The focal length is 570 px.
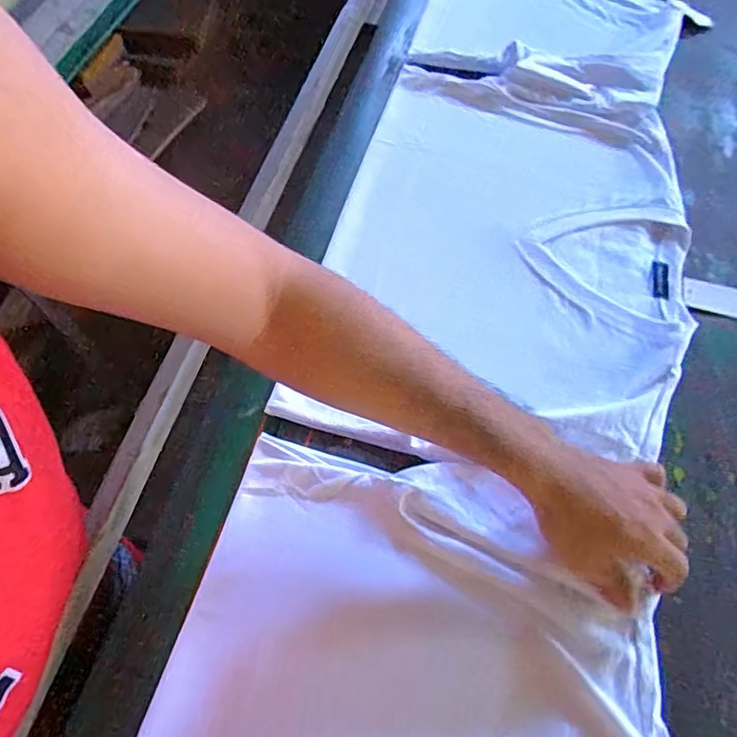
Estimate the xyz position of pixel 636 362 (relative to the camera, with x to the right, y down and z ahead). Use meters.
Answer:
(0.266, -0.006, 0.565)

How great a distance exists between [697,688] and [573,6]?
3.102 ft

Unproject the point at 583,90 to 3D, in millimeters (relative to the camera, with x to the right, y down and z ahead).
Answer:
(279, -361, 738)

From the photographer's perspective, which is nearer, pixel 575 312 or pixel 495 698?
pixel 495 698

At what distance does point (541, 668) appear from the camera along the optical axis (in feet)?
1.430

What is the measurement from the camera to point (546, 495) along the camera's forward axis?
0.421m

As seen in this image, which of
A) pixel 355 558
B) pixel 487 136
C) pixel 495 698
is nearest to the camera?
pixel 495 698

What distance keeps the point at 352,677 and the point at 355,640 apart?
26 mm

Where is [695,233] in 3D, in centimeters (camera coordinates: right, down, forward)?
(37.0, -15.4, 64.6)

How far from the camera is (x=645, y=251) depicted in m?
0.632

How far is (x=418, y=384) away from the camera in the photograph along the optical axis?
0.403 m

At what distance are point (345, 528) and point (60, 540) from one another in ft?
0.713

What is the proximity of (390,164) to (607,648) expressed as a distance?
56.1cm

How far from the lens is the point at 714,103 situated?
0.754 metres

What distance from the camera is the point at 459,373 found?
0.413m

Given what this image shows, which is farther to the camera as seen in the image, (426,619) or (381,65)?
(381,65)

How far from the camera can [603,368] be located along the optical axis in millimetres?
565

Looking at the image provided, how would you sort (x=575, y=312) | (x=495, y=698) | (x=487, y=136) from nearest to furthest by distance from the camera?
1. (x=495, y=698)
2. (x=575, y=312)
3. (x=487, y=136)

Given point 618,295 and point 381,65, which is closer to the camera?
point 618,295

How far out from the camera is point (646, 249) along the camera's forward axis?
63.4 centimetres

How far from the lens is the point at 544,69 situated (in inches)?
29.37

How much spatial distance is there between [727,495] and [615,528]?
171mm

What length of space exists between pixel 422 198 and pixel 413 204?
0.016 meters
